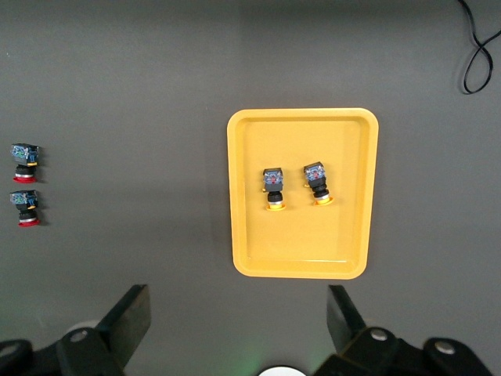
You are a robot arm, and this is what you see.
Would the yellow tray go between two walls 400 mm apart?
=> Yes
